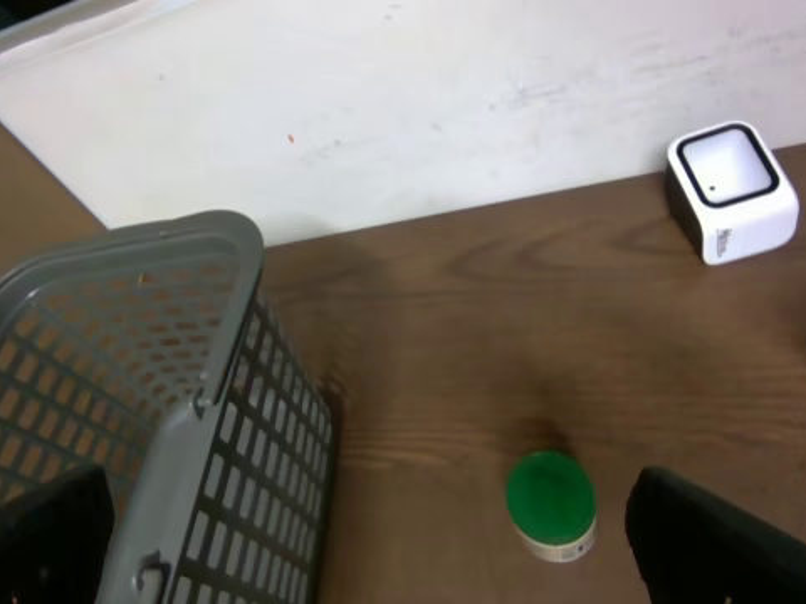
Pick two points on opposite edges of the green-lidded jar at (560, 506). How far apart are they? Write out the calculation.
Real size: about 6.3 cm
Endpoints: (507, 506), (595, 506)
Size in the image = 595 - 507 = 88 px
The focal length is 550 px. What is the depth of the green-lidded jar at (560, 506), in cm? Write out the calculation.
Depth = focal length * real size / size in the image = 550 * 6.3 / 88 = 39.4 cm
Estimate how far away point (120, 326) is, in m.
0.55
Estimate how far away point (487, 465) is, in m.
0.52
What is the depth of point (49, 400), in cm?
52.2
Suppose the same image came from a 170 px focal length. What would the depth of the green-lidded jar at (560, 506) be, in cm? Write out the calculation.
Depth = focal length * real size / size in the image = 170 * 6.3 / 88 = 12.2 cm
